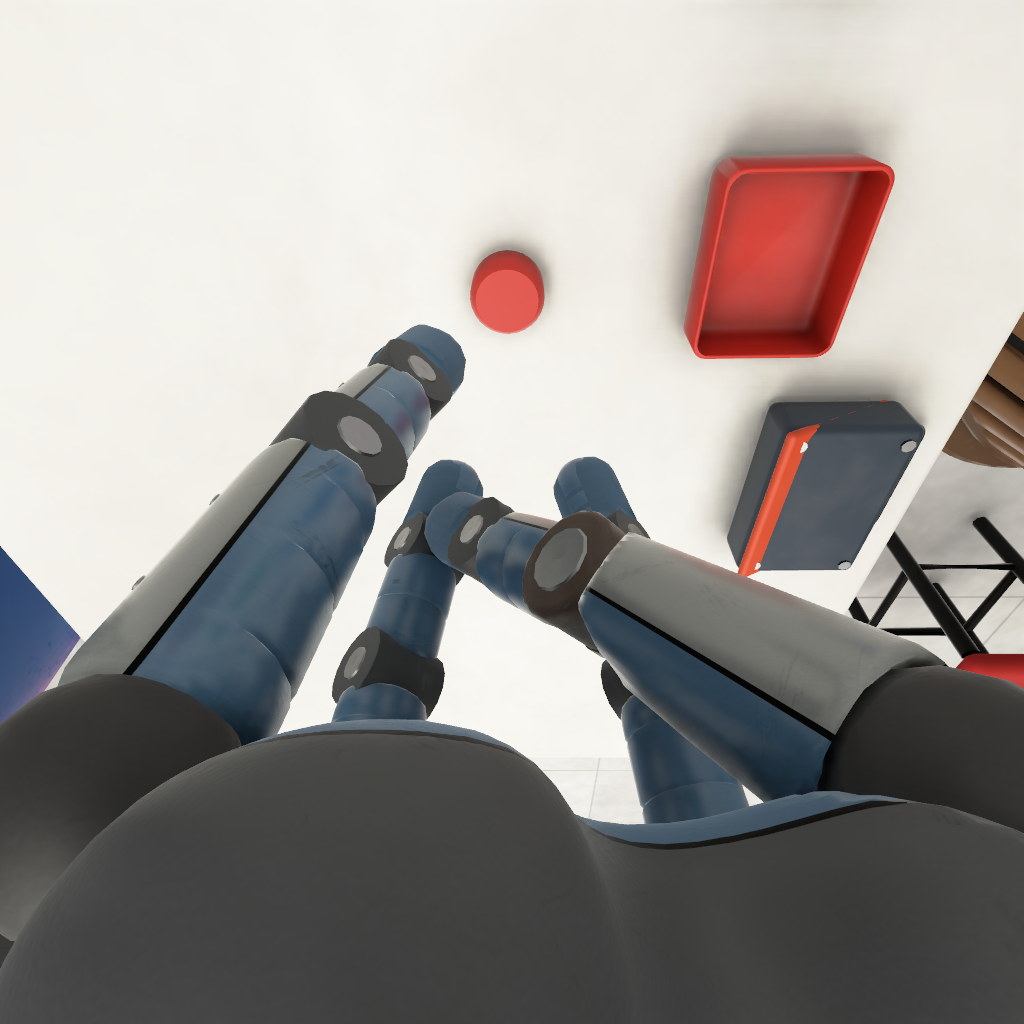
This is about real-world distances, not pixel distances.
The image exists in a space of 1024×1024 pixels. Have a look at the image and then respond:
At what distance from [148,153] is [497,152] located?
203 mm

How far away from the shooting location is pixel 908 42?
29.3 centimetres

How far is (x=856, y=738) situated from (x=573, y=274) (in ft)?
1.201

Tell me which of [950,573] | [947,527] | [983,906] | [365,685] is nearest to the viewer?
[983,906]

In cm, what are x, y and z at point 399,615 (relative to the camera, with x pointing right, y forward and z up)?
(-3.0, 15.3, -2.8)

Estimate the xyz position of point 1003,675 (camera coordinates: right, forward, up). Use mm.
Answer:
(972, 1126, -323)

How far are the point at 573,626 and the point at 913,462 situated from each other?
19.51 inches

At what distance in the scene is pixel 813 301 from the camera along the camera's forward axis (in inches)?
14.93

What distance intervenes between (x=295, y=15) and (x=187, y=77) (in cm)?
7.0

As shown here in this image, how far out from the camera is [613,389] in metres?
0.429

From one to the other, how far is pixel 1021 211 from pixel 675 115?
22.3cm

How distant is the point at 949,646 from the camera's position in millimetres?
1895

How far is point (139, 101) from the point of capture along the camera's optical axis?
31.4cm

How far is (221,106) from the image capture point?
12.41 inches

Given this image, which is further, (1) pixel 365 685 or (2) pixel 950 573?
(2) pixel 950 573

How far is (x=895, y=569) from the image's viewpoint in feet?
5.412

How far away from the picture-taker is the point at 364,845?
0.095 ft

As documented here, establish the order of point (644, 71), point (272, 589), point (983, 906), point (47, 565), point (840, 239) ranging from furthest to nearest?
1. point (47, 565)
2. point (840, 239)
3. point (644, 71)
4. point (272, 589)
5. point (983, 906)

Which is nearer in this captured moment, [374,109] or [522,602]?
[522,602]

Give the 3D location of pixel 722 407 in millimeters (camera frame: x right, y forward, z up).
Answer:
(162, 438, 81)

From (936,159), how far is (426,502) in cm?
36.8

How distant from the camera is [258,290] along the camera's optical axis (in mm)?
383

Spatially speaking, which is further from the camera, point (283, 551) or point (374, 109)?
point (374, 109)
